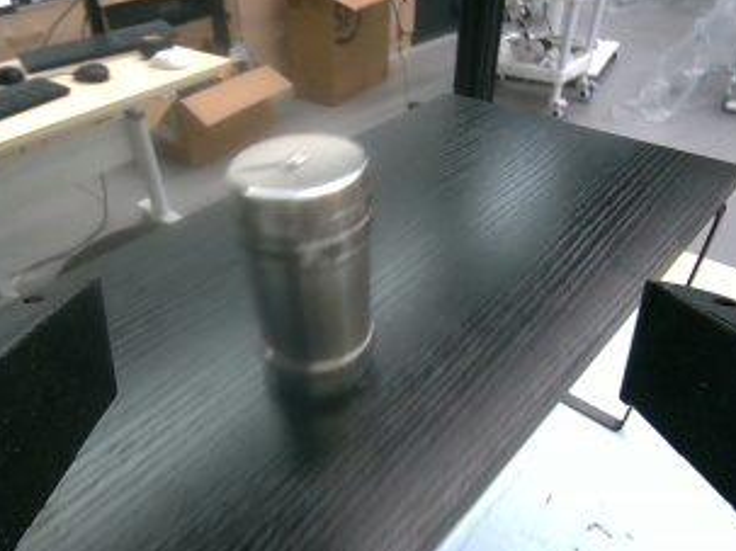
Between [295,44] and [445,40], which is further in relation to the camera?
[445,40]

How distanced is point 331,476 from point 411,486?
0.024 meters

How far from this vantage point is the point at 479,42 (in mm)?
1314

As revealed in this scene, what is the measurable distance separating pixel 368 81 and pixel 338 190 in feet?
9.366

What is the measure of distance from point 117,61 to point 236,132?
967 millimetres

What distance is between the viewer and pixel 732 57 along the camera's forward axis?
2.587 metres

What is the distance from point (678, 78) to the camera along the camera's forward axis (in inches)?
100.31

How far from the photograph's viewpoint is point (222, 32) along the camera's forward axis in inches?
93.40

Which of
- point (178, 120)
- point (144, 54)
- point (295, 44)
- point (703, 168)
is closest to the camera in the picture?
point (703, 168)

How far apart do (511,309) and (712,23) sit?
2.897m

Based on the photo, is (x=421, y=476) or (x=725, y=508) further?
(x=725, y=508)

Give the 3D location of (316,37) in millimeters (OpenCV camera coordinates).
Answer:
(-248, -1133, 2495)

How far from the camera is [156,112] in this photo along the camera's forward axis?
2.056 m

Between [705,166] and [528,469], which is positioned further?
[528,469]

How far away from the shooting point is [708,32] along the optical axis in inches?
97.95

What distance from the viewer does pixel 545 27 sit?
3.000 metres

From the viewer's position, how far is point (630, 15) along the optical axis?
147.47 inches

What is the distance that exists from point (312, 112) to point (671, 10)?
2.483m

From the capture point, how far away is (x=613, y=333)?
0.219 meters

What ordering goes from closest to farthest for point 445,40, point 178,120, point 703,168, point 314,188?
point 314,188 → point 703,168 → point 178,120 → point 445,40

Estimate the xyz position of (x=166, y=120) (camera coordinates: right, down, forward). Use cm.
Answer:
(-83.8, -64.6, 211.4)

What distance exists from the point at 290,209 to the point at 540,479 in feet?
1.122

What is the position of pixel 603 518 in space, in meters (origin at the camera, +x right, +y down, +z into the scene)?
(0.159, 0.165, 0.374)
